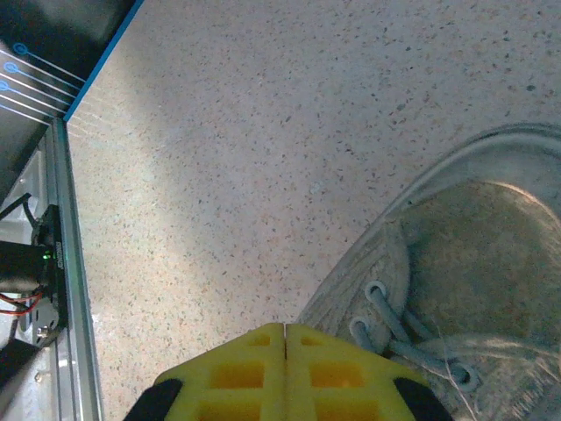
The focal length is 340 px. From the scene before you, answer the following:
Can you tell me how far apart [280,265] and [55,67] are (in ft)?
1.92

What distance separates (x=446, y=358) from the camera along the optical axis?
0.11 m

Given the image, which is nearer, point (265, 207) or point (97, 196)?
point (265, 207)

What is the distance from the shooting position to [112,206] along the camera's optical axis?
1.307ft

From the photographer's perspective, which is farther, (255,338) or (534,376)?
(534,376)

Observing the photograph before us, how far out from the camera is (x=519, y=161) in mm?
113

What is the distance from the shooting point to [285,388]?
60 millimetres

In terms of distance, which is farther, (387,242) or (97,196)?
(97,196)

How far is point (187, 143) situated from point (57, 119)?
0.44m

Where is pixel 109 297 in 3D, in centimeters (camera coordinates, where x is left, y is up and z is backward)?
(17.9, -8.7, -35.4)

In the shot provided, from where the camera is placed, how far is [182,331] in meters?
0.27

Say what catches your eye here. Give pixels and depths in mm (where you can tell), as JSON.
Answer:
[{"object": "shoe", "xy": [473, 280], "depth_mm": 129}, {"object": "lace eyelets", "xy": [377, 294]}]

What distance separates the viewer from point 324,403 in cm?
5.8

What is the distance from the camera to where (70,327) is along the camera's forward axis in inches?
15.17

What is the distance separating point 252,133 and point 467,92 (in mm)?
157

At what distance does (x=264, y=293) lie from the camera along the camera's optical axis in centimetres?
23.1

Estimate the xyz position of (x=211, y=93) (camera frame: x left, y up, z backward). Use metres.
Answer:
(0.067, 0.116, -0.329)

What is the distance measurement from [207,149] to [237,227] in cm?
9.1
